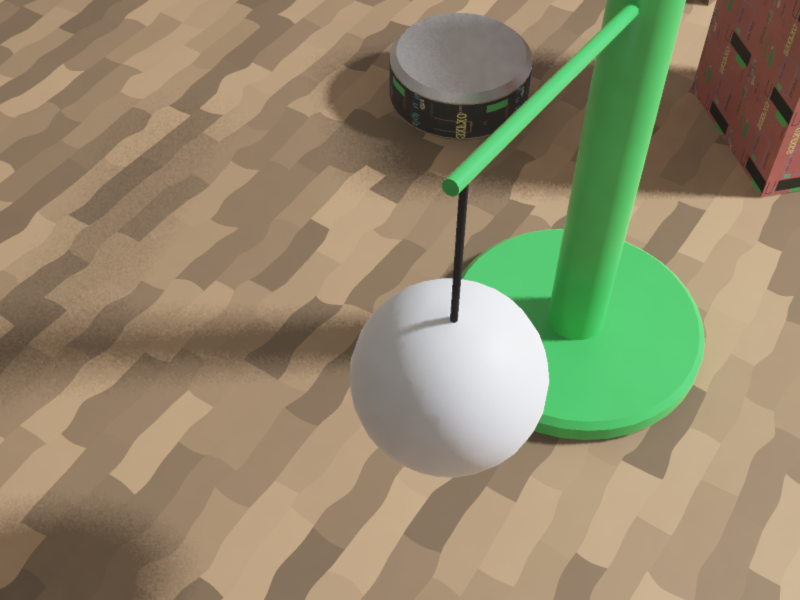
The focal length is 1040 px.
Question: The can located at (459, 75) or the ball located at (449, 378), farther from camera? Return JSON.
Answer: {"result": "can"}

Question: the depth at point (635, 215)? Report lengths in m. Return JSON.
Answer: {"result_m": 0.577}

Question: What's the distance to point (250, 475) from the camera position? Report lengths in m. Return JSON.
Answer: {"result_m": 0.471}

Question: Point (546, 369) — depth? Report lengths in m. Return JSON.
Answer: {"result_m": 0.339}

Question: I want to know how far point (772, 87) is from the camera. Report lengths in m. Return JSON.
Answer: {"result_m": 0.554}

